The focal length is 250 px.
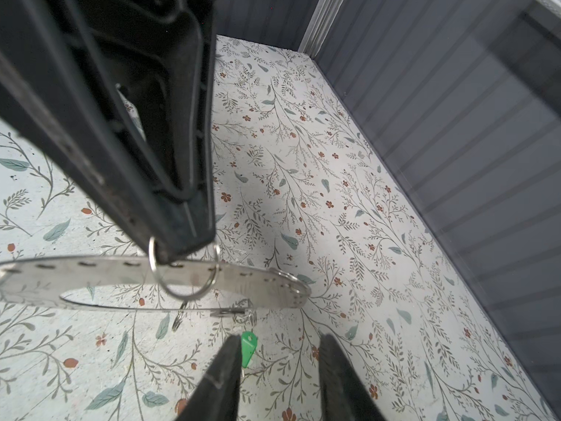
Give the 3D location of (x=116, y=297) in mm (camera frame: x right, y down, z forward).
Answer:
(-177, 88, 269)

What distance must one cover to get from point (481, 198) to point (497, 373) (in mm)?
301

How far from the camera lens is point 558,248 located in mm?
426

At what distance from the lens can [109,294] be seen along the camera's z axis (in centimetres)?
26.8

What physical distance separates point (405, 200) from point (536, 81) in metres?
0.29

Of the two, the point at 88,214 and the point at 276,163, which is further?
the point at 276,163

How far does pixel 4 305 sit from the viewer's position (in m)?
0.23

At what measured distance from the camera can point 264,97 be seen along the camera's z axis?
56.9 cm

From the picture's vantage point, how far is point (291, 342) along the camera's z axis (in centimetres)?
31.8

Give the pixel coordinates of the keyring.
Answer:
(18,283)

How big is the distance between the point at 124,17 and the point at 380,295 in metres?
0.44

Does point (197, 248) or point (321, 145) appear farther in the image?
point (321, 145)

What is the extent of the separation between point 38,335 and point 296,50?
0.90 m

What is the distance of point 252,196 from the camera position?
0.41 m

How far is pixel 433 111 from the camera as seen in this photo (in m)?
0.56

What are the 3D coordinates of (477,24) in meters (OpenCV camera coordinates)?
(0.379, -0.335, 0.470)

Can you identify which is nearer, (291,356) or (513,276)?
(291,356)

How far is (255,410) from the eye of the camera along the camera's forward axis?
26.8 cm
